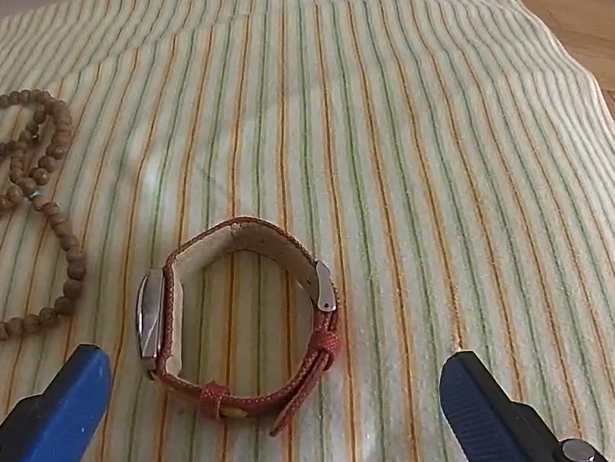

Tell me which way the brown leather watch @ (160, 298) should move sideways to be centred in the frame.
right

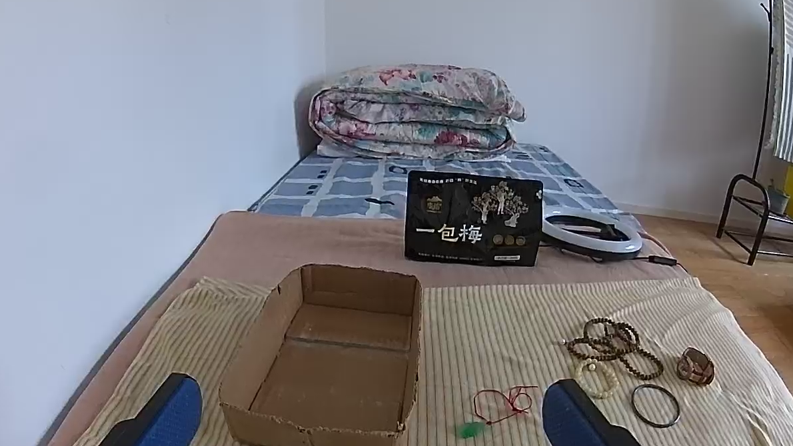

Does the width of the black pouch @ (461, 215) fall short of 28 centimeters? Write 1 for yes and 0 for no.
1

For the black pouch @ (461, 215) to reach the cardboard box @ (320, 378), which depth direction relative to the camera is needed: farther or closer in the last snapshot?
closer

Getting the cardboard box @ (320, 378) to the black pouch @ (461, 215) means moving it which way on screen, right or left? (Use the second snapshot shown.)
right

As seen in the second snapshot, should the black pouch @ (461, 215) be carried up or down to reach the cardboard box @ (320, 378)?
down

